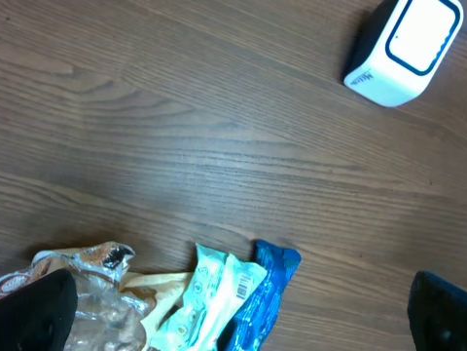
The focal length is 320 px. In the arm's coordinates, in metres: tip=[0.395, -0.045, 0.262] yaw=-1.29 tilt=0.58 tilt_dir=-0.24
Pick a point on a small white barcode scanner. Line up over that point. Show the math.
Small white barcode scanner: at (411, 28)
Where the gripper would land: (161, 214)
Gap right in the image ≈ 0.271 m
Gap up in the image ≈ 0.217 m
Image right, in the arm's axes = (cos(yaw), sin(yaw)) = (cos(-1.29), sin(-1.29)) = (0.277, -0.961)
Image up, in the arm's axes = (-sin(yaw), cos(yaw)) = (0.961, 0.277)
Move = gap right · image right + gap up · image up = 0.271 · (0.277, -0.961) + 0.217 · (0.961, 0.277) = (0.284, -0.200) m
New position = tip + move = (0.395, -0.045) + (0.284, -0.200) = (0.679, -0.245) m
Distance to move = √(0.284² + (-0.200)²) = 0.347 m
Lined up before the move (within 0.02 m)? 0.347 ≥ 0.02, so no
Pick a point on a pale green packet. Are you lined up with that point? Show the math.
Pale green packet: at (228, 278)
Where the gripper would land: (161, 214)
Gap right in the image ≈ 0.064 m
Gap up in the image ≈ -0.062 m
Image right, in the arm's axes = (cos(yaw), sin(yaw)) = (cos(-1.29), sin(-1.29)) = (0.277, -0.961)
Image up, in the arm's axes = (-sin(yaw), cos(yaw)) = (0.961, 0.277)
Move = gap right · image right + gap up · image up = 0.064 · (0.277, -0.961) + (-0.062) · (0.961, 0.277) = (-0.042, -0.079) m
New position = tip + move = (0.395, -0.045) + (-0.042, -0.079) = (0.353, -0.124) m
Distance to move = √((-0.042)² + (-0.079)²) = 0.089 m
Lined up (within 0.02 m)? 0.089 ≥ 0.02, so no
